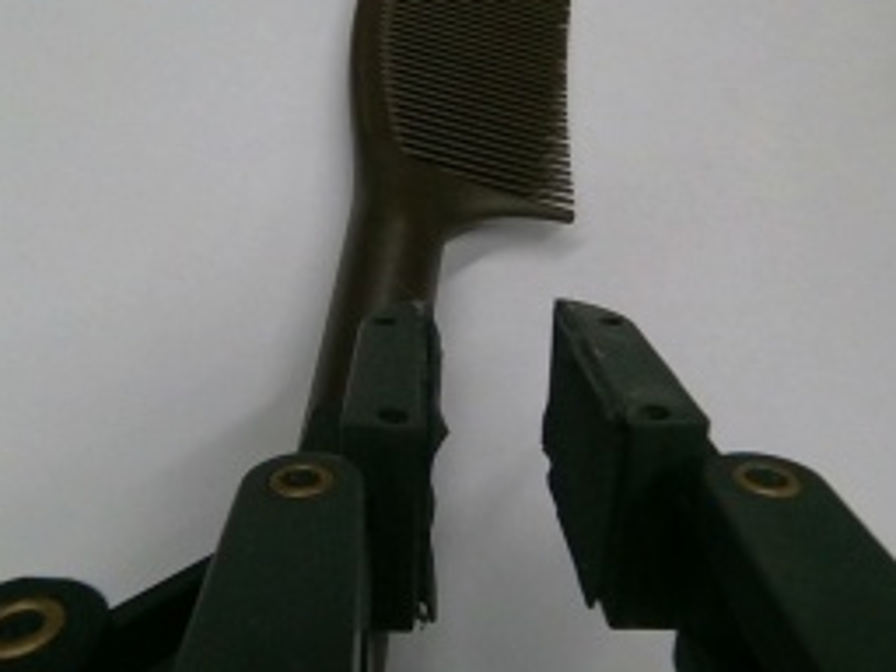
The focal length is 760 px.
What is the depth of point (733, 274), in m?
0.17
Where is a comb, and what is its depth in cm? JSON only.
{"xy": [463, 8], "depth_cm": 18.2}
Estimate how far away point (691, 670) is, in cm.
7.7
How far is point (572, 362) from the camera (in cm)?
9.6
